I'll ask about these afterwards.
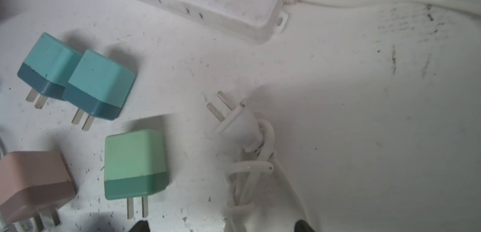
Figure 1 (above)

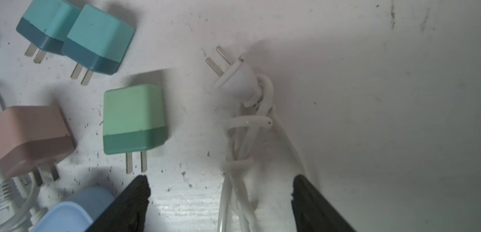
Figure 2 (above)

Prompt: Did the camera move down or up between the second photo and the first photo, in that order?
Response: up

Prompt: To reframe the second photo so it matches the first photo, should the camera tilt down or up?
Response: up

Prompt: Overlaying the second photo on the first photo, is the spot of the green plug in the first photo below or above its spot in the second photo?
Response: below

